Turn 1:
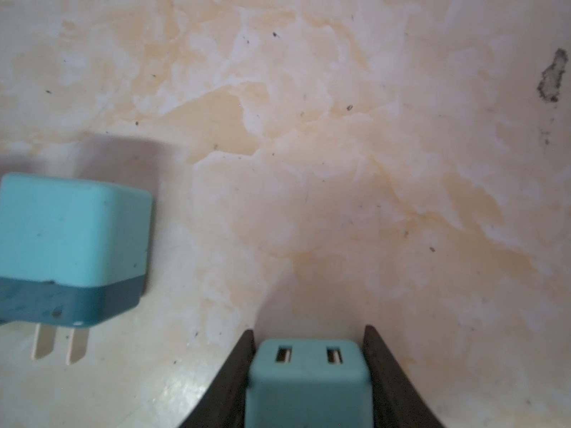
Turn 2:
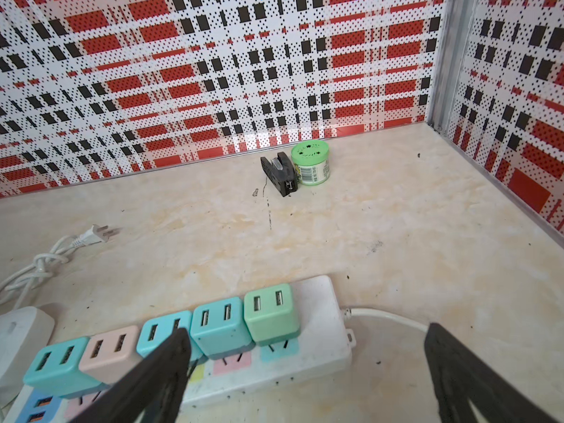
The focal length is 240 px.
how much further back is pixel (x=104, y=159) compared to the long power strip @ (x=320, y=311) 16.5 in.
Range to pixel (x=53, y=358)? 8.1 in.
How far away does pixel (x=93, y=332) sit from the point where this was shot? 12.1 in.
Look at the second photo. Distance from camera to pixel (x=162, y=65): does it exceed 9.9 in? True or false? True.
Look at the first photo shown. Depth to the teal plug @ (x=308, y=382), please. 2.9 in.
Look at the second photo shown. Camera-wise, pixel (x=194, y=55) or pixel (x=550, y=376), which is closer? Pixel (x=550, y=376).
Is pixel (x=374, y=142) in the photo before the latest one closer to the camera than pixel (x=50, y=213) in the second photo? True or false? True.
